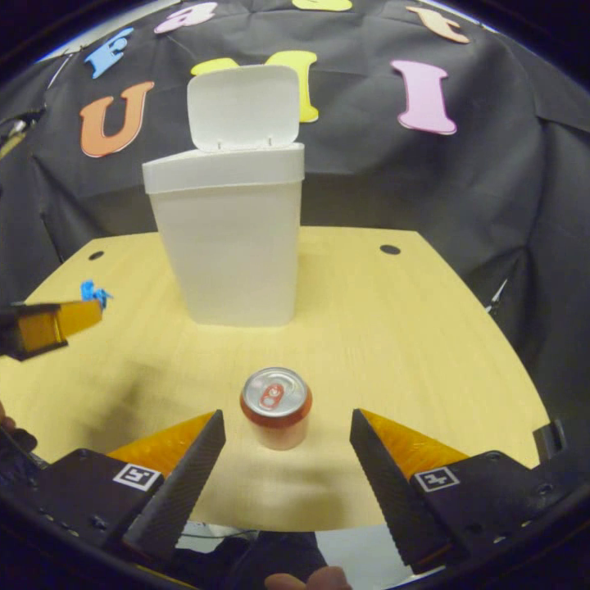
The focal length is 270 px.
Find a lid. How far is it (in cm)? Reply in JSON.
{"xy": [276, 394], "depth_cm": 19.1}
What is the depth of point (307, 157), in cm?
56.7
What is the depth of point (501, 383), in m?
0.29
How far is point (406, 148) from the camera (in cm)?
50.7
